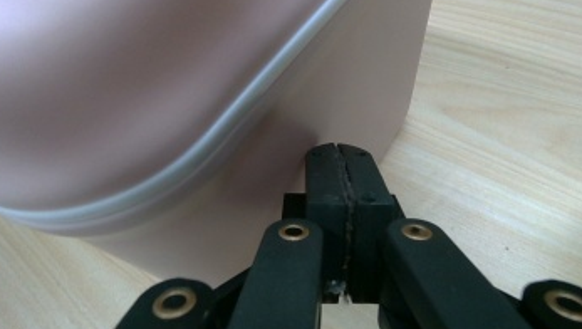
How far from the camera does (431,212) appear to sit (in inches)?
6.95

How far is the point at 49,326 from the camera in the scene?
178mm

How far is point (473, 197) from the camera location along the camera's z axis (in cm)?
17.7

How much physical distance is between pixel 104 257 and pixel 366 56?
167mm

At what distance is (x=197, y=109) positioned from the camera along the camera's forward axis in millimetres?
65

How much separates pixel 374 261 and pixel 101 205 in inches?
2.16

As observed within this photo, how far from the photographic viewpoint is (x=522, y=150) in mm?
186

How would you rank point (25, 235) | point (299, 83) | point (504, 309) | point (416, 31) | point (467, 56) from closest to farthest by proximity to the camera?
point (504, 309) → point (299, 83) → point (416, 31) → point (25, 235) → point (467, 56)

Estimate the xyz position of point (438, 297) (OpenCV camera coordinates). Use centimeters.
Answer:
(2.2, 2.0, 5.4)

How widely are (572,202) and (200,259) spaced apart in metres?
0.174

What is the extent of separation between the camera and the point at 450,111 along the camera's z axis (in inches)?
8.06

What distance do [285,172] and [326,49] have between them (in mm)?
32

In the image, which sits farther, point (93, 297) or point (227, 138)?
point (93, 297)

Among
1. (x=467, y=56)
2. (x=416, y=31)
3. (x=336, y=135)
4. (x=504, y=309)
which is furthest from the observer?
(x=467, y=56)

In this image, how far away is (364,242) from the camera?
0.255 feet

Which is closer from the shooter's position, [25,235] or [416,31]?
[416,31]

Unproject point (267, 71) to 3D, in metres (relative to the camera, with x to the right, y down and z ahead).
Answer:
(-0.004, -0.018, 0.070)

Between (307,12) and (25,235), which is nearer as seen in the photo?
(307,12)

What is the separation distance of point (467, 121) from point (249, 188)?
160mm

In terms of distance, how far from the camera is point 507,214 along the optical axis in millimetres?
171

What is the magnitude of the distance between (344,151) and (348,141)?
3.3cm

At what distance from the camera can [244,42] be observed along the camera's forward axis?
66 millimetres

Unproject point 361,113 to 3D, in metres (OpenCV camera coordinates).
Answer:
(0.025, -0.018, 0.128)
